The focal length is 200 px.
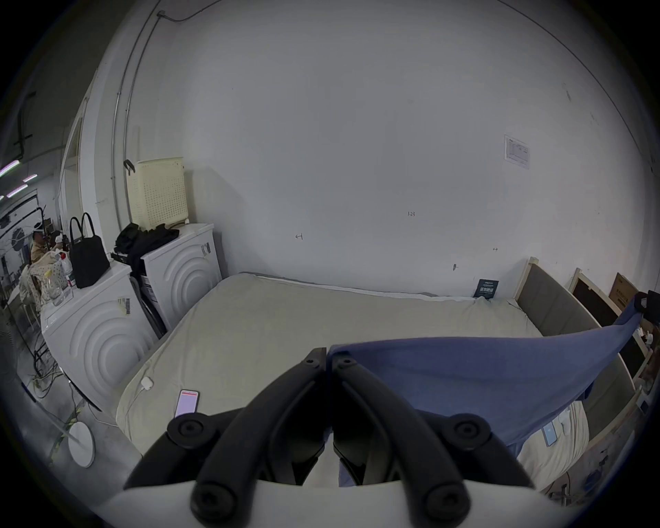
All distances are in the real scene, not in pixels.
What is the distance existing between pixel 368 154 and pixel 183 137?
1.42 metres

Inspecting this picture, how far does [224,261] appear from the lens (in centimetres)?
138.4

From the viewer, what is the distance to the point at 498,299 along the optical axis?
3.298 ft

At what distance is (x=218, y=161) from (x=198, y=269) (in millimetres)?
735

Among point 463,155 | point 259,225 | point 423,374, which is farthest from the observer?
point 259,225

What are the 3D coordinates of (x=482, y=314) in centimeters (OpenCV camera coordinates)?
(87.1, 28.5, 87.3)

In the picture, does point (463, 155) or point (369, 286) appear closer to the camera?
point (463, 155)

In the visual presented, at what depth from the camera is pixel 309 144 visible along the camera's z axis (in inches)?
37.09

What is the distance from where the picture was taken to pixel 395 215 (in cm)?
101.5

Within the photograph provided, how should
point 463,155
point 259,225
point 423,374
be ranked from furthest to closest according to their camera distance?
point 259,225 → point 463,155 → point 423,374

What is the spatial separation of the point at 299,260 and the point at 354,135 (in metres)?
0.82

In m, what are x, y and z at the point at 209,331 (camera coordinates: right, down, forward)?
(-0.545, 0.300, 0.739)

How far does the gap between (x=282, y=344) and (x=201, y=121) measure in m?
1.56

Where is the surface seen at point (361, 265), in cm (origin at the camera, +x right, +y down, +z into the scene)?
(18.6, 0.4, 117.1)

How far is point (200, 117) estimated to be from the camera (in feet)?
3.10

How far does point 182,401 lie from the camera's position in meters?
0.43

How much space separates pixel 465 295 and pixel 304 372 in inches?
55.04

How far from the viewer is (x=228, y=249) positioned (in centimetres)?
132.8

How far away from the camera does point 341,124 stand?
0.86 meters

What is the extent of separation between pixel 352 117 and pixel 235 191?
0.85 m

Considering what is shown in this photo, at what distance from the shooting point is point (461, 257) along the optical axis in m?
1.03

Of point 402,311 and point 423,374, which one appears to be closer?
point 423,374

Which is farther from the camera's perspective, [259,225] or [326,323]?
[259,225]
